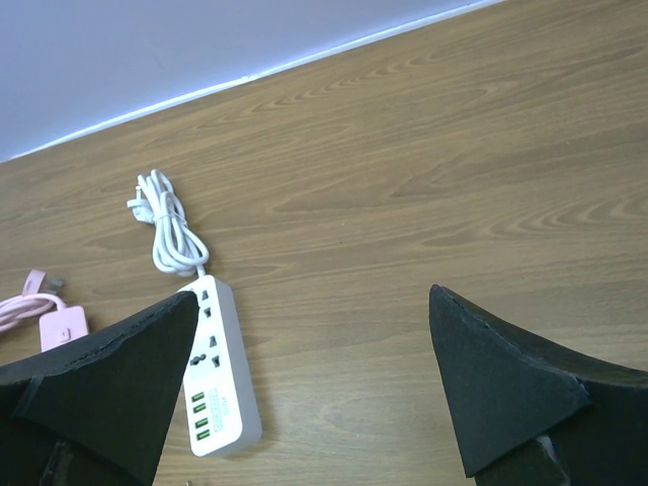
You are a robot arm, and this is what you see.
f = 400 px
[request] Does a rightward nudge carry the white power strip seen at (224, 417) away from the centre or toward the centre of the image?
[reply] Toward the centre
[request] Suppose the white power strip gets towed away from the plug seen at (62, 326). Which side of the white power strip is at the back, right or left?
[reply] Left
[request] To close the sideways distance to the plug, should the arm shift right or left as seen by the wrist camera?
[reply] Left
